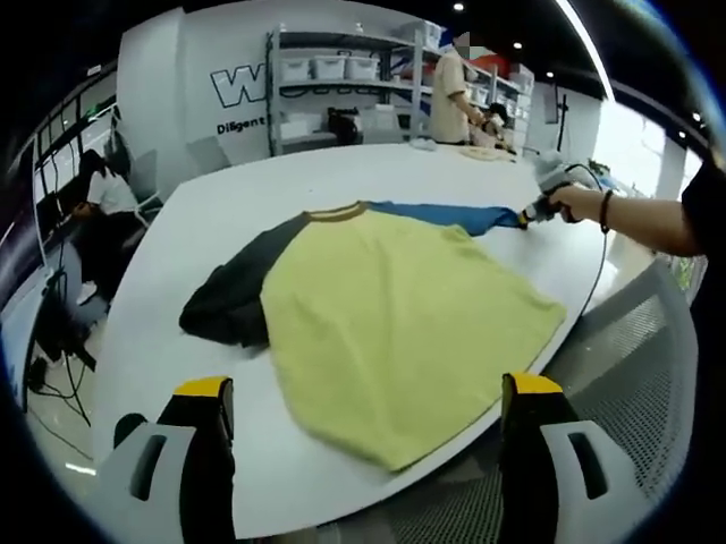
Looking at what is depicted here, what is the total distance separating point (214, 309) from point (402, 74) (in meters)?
3.395

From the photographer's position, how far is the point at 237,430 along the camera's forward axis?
154 mm

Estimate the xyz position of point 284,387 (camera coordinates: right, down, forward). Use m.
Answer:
(-0.078, 0.106, 0.193)

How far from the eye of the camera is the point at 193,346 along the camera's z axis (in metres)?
0.216

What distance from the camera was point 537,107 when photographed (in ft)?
10.106

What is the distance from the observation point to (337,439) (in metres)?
0.157

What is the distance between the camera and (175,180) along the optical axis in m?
1.274

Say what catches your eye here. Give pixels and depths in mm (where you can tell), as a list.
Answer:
- garment (398, 328): 250 mm
- metal shelf (340, 84)
- dark sleeve (231, 297): 256 mm
- mustard collar band (340, 212)
- wide white desk (227, 215): 474 mm

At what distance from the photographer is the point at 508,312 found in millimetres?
266

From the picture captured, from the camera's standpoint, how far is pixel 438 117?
1354 mm

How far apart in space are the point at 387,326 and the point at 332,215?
262 millimetres

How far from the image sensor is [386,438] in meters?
0.157

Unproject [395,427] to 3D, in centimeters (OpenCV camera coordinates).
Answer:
(2.2, 12.7, 16.5)

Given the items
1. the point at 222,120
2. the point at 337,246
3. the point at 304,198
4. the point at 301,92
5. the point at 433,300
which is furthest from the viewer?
the point at 301,92

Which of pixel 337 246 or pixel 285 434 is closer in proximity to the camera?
pixel 285 434

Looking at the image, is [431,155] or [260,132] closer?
[431,155]

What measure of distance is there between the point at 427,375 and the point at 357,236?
249 millimetres

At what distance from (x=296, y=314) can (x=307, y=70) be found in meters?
2.296
